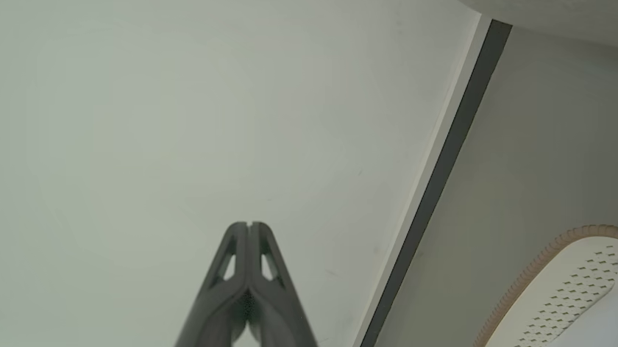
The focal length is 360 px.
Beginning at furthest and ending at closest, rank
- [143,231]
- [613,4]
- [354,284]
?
[354,284]
[143,231]
[613,4]

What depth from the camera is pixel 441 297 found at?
2.618ft

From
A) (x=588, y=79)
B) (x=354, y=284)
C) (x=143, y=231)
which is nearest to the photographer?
(x=588, y=79)

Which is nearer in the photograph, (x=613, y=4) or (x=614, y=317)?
(x=613, y=4)

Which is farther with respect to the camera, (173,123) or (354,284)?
(354,284)

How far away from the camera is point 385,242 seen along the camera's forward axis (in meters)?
0.876

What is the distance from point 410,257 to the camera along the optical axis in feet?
2.969

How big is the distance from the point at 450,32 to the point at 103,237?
0.783 m

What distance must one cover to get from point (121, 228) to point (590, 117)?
82.5 cm

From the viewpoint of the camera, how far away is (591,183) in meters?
0.527

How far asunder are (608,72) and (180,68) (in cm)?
61.3

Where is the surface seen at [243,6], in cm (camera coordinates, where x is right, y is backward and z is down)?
(-10.6, -58.6, -26.4)

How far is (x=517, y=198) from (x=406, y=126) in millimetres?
230

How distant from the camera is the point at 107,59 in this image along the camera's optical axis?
572 millimetres

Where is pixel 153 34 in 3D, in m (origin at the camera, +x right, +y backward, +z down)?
(-0.252, -0.572, -0.226)

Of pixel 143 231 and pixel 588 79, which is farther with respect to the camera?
pixel 143 231

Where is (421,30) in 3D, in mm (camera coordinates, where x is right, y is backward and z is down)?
(187, -665, -241)

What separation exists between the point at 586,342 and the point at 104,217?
0.807 meters

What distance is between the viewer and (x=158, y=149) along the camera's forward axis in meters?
0.659

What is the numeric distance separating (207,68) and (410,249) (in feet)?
2.024

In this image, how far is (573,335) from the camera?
0.463m

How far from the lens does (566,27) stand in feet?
0.971

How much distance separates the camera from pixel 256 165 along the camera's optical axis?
71.5cm
